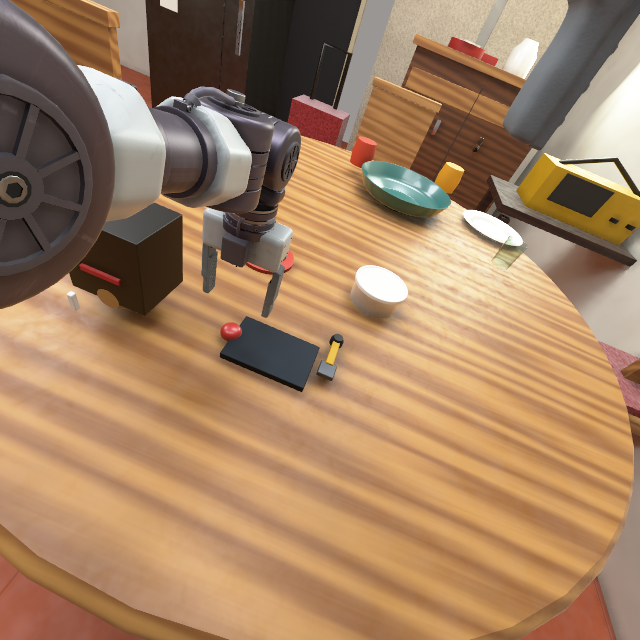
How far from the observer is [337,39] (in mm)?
3158

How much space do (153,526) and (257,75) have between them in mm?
3310

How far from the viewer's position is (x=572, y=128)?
2.820 meters

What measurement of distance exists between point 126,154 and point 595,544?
2.472 feet

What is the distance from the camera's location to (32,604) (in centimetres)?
78.9

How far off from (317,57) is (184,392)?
396.3 cm

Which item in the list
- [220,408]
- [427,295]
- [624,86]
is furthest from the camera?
[624,86]

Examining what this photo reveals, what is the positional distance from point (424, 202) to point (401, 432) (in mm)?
1038

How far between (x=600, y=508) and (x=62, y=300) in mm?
961

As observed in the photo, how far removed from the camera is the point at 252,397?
502 mm

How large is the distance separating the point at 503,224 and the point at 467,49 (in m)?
1.718

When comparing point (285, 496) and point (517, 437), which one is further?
point (517, 437)

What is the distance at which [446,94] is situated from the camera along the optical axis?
228.3 cm

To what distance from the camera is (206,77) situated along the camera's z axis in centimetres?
264.3

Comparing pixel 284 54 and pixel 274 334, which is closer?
pixel 274 334

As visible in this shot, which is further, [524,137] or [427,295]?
[427,295]

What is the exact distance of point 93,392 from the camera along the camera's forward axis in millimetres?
439

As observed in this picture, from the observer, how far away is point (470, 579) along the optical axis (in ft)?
1.360

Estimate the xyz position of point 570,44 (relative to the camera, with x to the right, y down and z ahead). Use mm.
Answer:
(65, -71, 83)

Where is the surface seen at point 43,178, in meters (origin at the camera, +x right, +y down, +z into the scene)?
(-0.093, -0.047, 0.108)

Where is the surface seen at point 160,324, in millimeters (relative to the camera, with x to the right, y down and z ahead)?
(-270, 8, 546)

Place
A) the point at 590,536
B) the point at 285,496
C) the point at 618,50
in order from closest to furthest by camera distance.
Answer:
the point at 285,496 → the point at 590,536 → the point at 618,50

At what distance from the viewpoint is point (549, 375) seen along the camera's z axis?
2.508 feet
